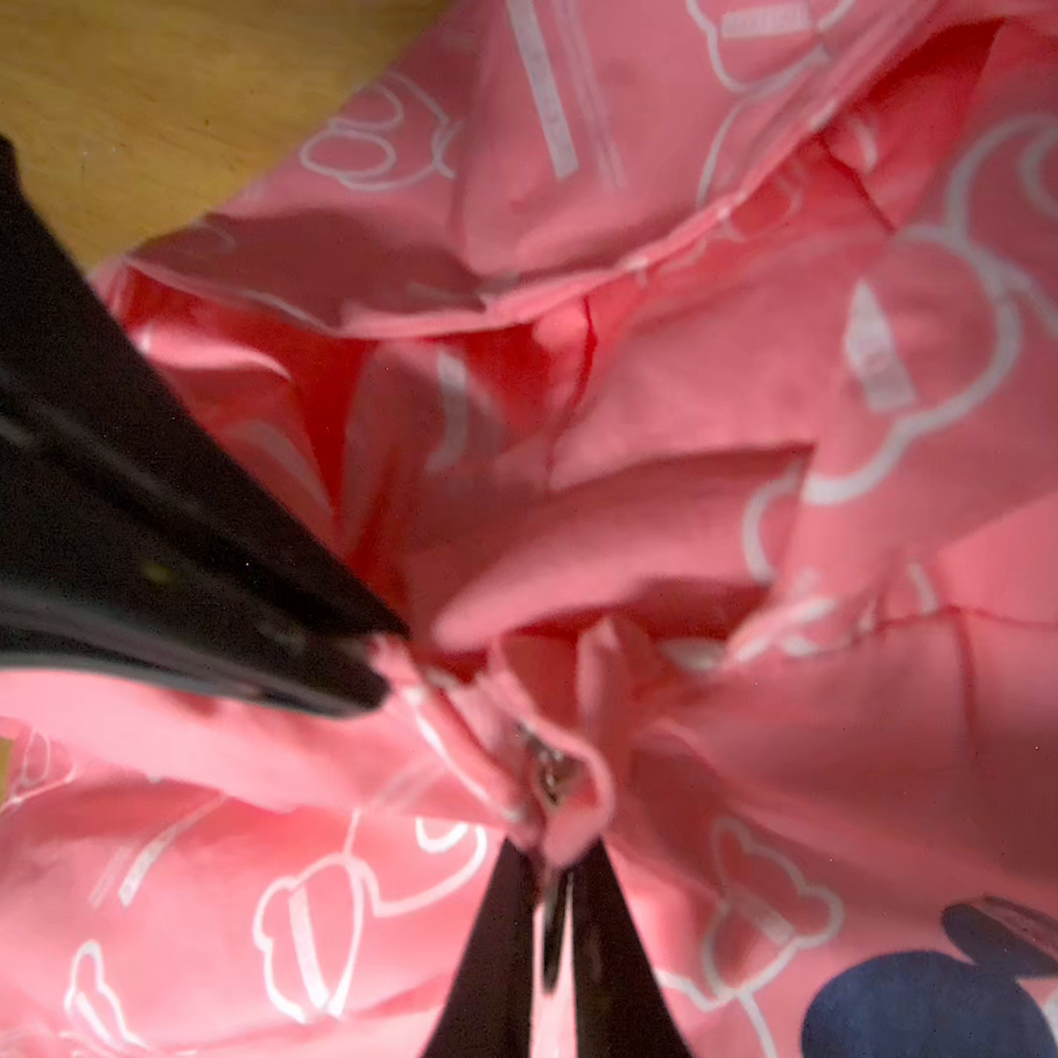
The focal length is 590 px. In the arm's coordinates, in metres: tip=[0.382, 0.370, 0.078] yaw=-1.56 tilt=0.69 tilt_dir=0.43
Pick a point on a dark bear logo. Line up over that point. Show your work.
Dark bear logo: at (929, 1009)
Where the gripper would land: (535, 862)
Error right in the picture ~ 0.062 m
Error up in the picture ~ -0.027 m
Picture right, in the arm's axes = (cos(yaw), sin(yaw)) = (cos(-1.56), sin(-1.56)) = (0.011, -1.000)
Picture up, in the arm's axes = (-sin(yaw), cos(yaw)) = (1.000, 0.011)
Move = error right * picture right + error up * picture up = 0.062 * (0.011, -1.000) + (-0.027) * (1.000, 0.011) = (-0.026, -0.062) m
Target = tip + move = (0.382, 0.370) + (-0.026, -0.062) = (0.356, 0.308) m
Length of the move = sqrt((-0.026)**2 + (-0.062)**2) = 0.067 m
Lined up already (within 0.02 m)? 0.067 >= 0.02, so no
